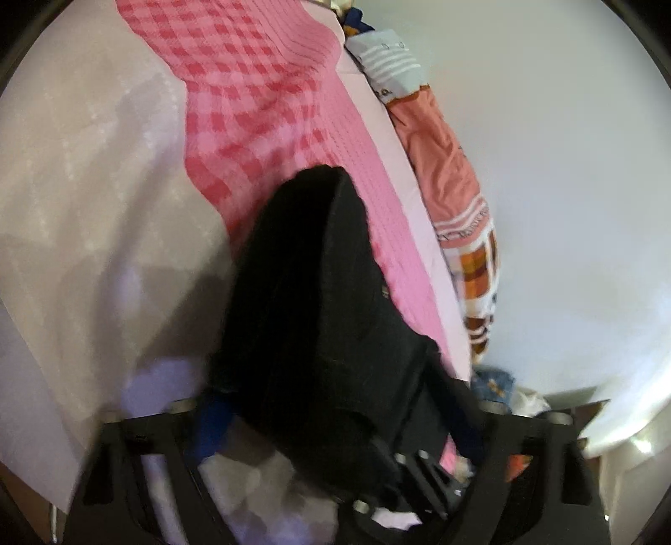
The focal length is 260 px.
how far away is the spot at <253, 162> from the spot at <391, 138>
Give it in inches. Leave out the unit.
13.7

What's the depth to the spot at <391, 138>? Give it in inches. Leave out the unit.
15.4

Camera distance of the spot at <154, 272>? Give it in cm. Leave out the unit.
9.6

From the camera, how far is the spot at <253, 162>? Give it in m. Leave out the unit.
0.135

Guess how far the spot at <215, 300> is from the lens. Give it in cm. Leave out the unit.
12.2

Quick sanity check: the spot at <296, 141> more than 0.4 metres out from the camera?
No

